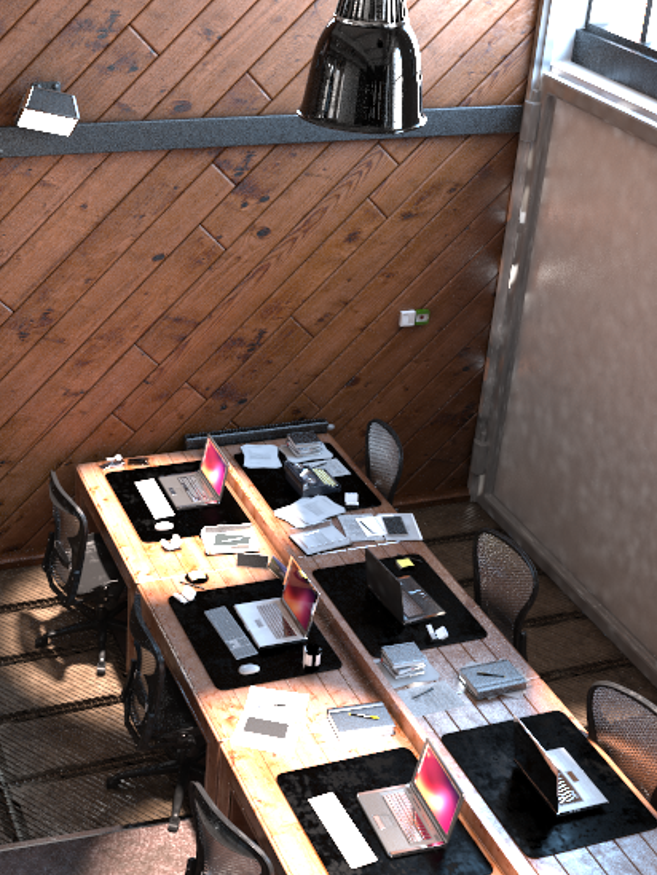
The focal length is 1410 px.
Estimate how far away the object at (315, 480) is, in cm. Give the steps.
Endpoints: (285, 478), (335, 478)
Actual size ≈ 30.8 cm
Apparent size = 335 − 285 = 50 px
Distance = focal length × actual size ÷ apparent size = 1410 × 30.8 ÷ 50 = 868.6 cm
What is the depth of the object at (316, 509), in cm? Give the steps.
Endpoints: (280, 518), (336, 502)
Actual size ≈ 34.9 cm
Apparent size = √((336 − 280)² + (518 − 502)²) = 58 px
Distance = focal length × actual size ÷ apparent size = 1410 × 34.9 ÷ 58 = 848.4 cm
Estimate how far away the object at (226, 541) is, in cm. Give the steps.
Endpoints: (201, 541), (259, 537)
Actual size ≈ 33.3 cm
Apparent size = √((259 − 201)² + (541 − 537)²) = 58 px
Distance = focal length × actual size ÷ apparent size = 1410 × 33.3 ÷ 58 = 809.5 cm
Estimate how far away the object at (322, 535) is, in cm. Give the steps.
Endpoints: (289, 536), (339, 518)
Actual size ≈ 30.7 cm
Apparent size = √((339 − 289)² + (536 − 518)²) = 53 px
Distance = focal length × actual size ÷ apparent size = 1410 × 30.7 ÷ 53 = 816.7 cm
